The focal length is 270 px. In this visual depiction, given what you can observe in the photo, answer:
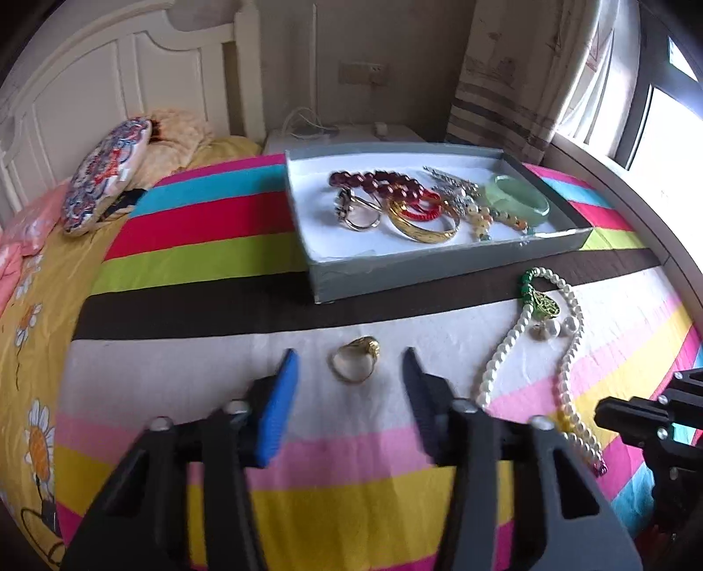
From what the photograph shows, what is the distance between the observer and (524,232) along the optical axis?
0.718 ft

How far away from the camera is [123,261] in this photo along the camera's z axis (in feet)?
0.596

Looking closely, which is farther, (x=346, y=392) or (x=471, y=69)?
(x=471, y=69)

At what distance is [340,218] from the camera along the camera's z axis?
20.6 centimetres

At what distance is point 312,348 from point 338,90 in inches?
37.63

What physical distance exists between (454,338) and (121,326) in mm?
225

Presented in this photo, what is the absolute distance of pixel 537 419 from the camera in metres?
0.065

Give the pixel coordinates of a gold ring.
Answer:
(354, 359)

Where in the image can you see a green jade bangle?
[520, 200]

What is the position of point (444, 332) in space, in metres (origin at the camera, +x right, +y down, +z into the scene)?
(0.055, 0.026, 0.152)

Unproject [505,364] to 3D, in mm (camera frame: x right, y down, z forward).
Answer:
(92, 45, 138)

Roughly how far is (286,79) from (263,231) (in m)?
0.835

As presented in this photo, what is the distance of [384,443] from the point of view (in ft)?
0.364

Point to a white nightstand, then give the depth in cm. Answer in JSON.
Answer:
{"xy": [334, 131], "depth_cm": 76.9}

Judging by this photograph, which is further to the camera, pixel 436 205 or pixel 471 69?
pixel 471 69

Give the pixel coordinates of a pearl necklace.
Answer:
[569, 358]

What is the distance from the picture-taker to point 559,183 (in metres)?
0.345

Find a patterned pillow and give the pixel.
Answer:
(105, 175)

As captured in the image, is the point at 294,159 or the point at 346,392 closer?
the point at 346,392

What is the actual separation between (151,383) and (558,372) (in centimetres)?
25.0

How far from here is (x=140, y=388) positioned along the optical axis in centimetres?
11.6

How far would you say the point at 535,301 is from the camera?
0.161 metres

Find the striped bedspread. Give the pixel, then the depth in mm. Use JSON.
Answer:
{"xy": [220, 245], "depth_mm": 194}
